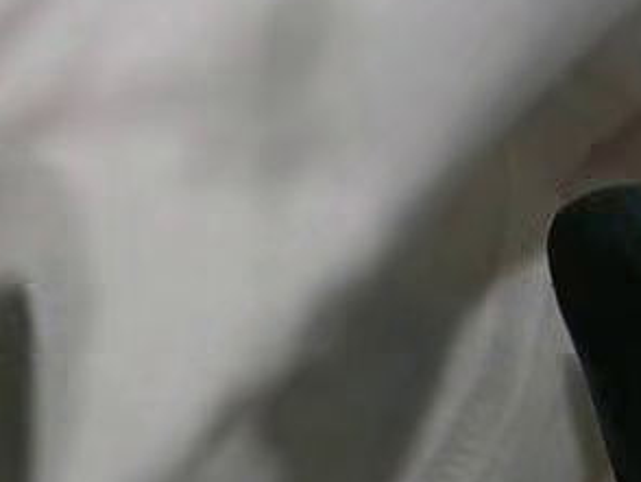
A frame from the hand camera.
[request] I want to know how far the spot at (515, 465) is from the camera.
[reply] 0.128 m, roughly.
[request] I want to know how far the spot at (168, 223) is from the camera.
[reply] 0.106 m, roughly.
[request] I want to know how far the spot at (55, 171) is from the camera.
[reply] 0.111 m, roughly.
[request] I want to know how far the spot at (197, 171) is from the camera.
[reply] 0.106 m, roughly.
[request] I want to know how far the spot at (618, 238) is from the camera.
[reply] 0.093 m, roughly.
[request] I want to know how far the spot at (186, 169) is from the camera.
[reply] 0.106 m, roughly.
